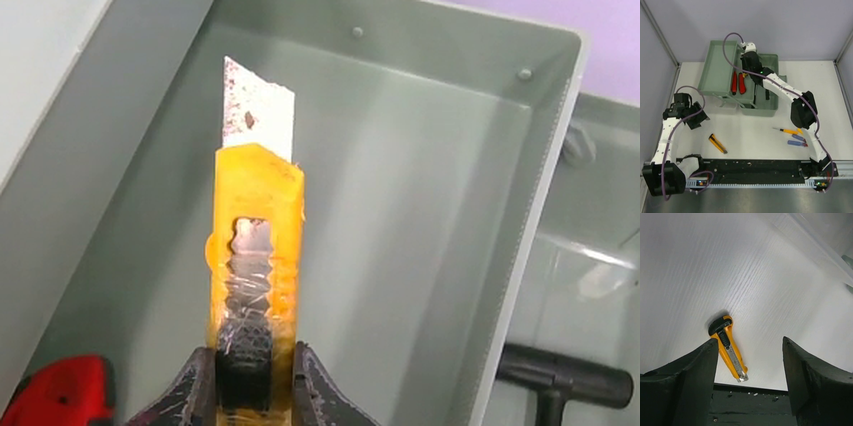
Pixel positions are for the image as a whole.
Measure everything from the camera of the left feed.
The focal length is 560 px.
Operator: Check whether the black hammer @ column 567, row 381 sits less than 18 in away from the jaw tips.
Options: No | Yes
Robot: Yes
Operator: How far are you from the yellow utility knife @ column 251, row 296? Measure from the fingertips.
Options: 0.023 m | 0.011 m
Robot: 0.023 m
